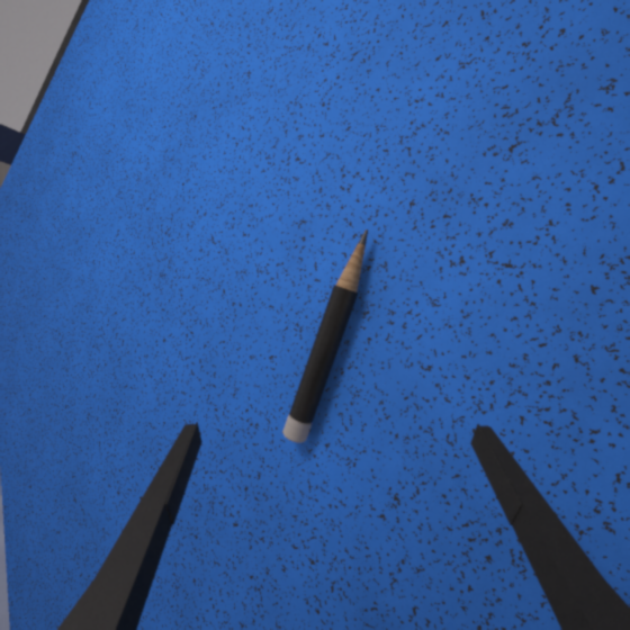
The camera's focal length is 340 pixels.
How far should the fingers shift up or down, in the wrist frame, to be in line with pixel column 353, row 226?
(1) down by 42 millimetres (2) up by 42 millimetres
(2)
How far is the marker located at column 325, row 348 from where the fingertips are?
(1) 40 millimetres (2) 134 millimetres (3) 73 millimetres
(3)
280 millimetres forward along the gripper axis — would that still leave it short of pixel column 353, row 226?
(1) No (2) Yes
(1)
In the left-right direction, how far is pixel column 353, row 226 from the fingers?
Right by 16 millimetres.
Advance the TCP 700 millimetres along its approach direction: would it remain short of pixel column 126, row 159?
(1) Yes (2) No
(2)
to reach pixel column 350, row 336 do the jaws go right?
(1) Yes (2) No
(1)
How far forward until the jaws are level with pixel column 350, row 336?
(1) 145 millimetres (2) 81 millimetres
(2)
